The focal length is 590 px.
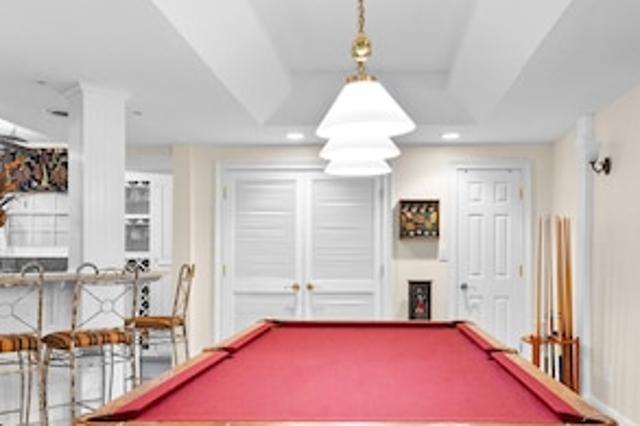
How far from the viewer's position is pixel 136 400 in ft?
4.78

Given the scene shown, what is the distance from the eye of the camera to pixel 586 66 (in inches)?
131

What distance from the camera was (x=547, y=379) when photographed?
5.29 ft

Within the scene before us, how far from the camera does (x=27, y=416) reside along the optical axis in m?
3.62

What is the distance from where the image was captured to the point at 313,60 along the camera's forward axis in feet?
14.9

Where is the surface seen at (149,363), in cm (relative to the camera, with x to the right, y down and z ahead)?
(-195, 178, 701)

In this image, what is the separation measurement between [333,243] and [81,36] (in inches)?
126

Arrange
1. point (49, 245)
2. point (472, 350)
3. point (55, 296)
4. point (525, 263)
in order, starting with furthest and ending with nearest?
point (49, 245)
point (525, 263)
point (55, 296)
point (472, 350)

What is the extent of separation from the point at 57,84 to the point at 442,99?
279cm

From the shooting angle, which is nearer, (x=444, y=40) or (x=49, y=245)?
(x=444, y=40)

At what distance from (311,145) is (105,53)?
106 inches

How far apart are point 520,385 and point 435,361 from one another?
494mm

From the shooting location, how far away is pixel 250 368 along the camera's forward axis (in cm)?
202

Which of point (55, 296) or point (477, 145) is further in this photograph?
point (477, 145)

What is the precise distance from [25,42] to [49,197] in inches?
165

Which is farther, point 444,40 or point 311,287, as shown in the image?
point 311,287

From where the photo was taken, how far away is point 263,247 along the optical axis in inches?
234

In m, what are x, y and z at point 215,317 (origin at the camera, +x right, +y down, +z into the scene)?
(-1.01, 1.05, 5.90)

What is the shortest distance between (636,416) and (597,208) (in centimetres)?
155

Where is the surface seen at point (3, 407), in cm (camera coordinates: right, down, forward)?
(-189, 118, 367)

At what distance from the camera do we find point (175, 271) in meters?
6.27

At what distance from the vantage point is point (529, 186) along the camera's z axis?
5.58 meters

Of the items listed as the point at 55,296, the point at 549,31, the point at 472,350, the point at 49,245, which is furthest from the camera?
the point at 49,245
